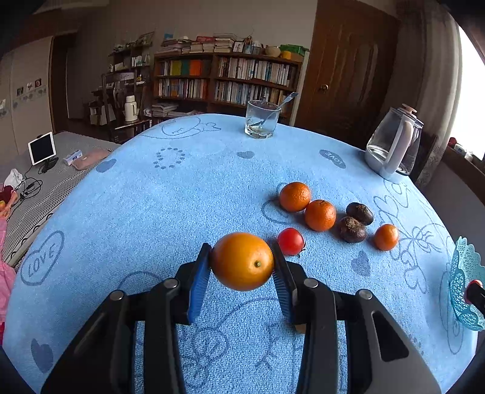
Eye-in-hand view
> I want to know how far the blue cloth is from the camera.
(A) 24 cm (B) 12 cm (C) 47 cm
(A)
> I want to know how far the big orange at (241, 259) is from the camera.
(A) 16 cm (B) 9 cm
(B)
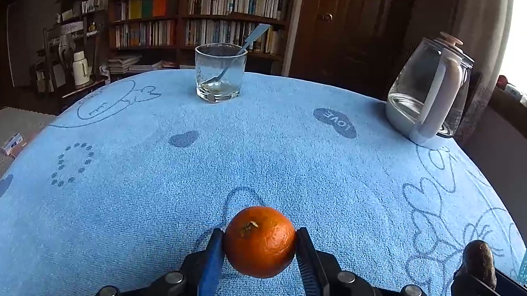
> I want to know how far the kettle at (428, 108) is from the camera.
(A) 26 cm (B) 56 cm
(A)
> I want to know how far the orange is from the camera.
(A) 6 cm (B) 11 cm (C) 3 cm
(B)
